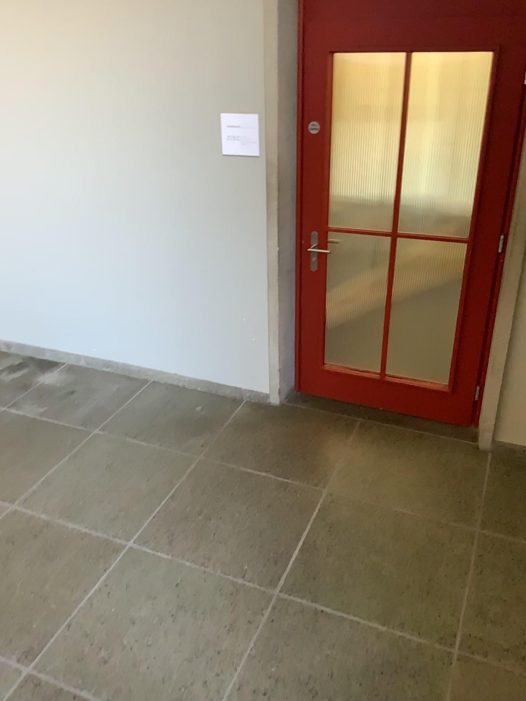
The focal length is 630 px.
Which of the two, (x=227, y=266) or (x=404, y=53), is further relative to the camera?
(x=227, y=266)

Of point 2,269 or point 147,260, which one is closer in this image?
point 147,260

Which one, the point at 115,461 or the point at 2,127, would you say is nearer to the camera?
the point at 115,461

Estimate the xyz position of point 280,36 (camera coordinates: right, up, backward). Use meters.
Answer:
(0.09, 1.53, -3.01)

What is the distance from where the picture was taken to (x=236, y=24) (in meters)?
3.01

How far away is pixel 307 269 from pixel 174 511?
154 cm

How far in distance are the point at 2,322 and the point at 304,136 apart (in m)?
2.68

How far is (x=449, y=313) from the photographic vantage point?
11.3 ft

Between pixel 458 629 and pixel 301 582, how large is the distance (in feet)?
2.09

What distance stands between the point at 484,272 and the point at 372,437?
3.59ft

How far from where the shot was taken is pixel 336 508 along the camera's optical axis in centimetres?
306

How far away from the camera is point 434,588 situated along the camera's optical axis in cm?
263

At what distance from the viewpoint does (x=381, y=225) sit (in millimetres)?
3342

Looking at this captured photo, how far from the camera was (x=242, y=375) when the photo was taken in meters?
3.92

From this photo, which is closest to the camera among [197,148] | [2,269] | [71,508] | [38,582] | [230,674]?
[230,674]

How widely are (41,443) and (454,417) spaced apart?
2371 millimetres

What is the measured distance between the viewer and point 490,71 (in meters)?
2.80

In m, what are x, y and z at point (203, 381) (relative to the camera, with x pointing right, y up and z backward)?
(-0.38, -0.20, -4.06)

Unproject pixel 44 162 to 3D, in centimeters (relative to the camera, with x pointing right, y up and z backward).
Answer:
(-135, 116, -383)

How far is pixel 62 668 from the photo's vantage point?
92.3 inches

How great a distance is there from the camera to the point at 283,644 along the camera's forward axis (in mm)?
2419

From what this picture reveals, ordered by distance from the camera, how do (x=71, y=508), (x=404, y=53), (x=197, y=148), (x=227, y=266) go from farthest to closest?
1. (x=227, y=266)
2. (x=197, y=148)
3. (x=71, y=508)
4. (x=404, y=53)

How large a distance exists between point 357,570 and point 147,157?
2.43 metres
